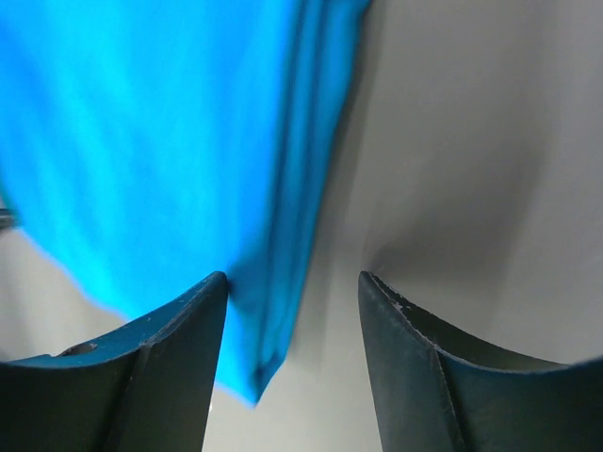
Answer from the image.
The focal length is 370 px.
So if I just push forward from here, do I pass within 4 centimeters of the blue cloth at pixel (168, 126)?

no

